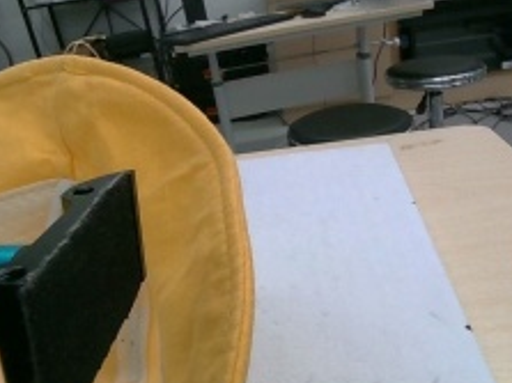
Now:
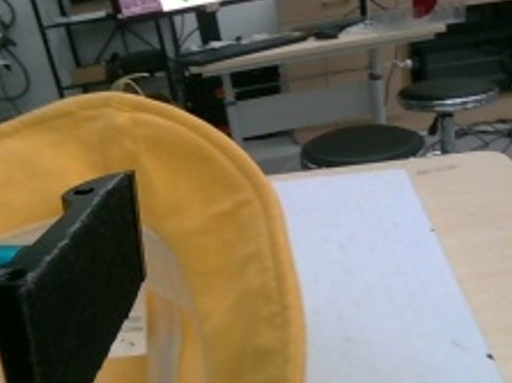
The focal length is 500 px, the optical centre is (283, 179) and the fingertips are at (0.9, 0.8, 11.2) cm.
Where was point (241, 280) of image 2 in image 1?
[194, 245]
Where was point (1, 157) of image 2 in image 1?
out of view
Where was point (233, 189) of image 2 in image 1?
[189, 152]
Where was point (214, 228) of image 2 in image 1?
[170, 194]
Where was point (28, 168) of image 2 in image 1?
out of view
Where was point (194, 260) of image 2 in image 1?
[150, 228]
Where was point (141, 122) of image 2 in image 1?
[96, 86]
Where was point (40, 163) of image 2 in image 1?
out of view
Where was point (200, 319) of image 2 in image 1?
[156, 289]
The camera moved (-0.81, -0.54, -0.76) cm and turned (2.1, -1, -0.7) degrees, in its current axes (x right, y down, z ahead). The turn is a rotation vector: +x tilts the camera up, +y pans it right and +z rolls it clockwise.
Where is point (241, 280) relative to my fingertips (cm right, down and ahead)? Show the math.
Match in image 1: (194, 245)
Lens distortion: small
Without the rotation = (194, 245) rotated by (-2.1, 1, 0.7) degrees = (202, 262)
Disparity in x = 202 - 241 = -39 px
Pixels from centre = 202 - 283 = -81 px
Depth = (focal length × move right - pixels from centre × move ahead) / disparity = (500 × (-0.81) - (-81) × (-0.76)) / (-39) = (-405 - 61.56) / (-39) = -466.56 / (-39) = 12.0 cm
Right of the camera = (x - centre x) × depth / focal length = (241 - 283) × 12.0 / 500 = -1.0 cm
Down from the camera = (y - centre y) × depth / focal length = (280 - 179) × 12.0 / 500 = 2.4 cm
From the fingertips = (right, down, depth) - fingertips = (-1.0, 2.4, 12.0) - (0.9, 0.8, 11.2) = (-1.9, 1.6, 0.8) cm
Is that point where the fingertips would close? maybe
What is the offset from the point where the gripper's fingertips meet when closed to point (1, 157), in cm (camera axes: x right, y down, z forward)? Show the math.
Match in image 1: out of view, so can't triangulate
Depth ≈ 18.6 cm
Right of the camera = (x - centre x) × depth / focal length = (1 - 283) × 18.6 / 500 = -10.5 cm
Down from the camera = (y - centre y) × depth / focal length = (157 - 179) × 18.6 / 500 = -0.8 cm
From the fingertips = (right, down, depth) - fingertips = (-10.5, -0.8, 18.6) - (0.9, 0.8, 11.2) = (-11.4, -1.6, 7.4) cm
Is that point where the fingertips would close? no
